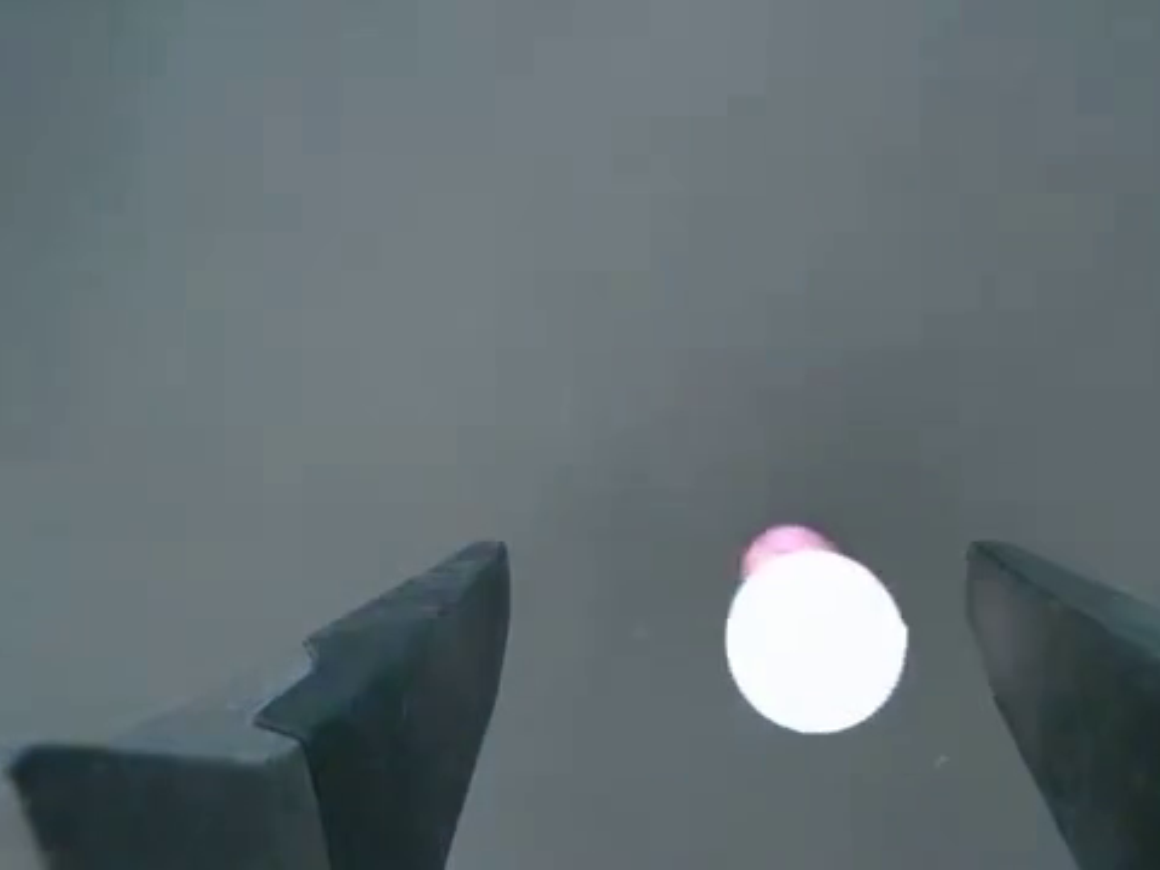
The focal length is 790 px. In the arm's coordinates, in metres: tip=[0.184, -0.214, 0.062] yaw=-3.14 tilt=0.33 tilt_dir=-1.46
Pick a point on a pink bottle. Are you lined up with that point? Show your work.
Pink bottle: at (813, 634)
Where the gripper would land: (713, 521)
Error right in the image ≈ 0.013 m
Error up in the image ≈ -0.010 m
Image right, in the arm's axes = (cos(yaw), sin(yaw)) = (cos(-3.14), sin(-3.14)) = (-1.000, -0.002)
Image up, in the arm's axes = (-sin(yaw), cos(yaw)) = (0.002, -1.000)
Move = error right * image right + error up * image up = 0.013 * (-1.000, -0.002) + (-0.010) * (0.002, -1.000) = (-0.013, 0.010) m
Goal = tip + move = (0.184, -0.214) + (-0.013, 0.010) = (0.171, -0.204) m
Length of the move = sqrt((-0.013)^2 + 0.010^2) = 0.016 m
Lined up (within 0.02 m)? 0.016 < 0.02, so yes
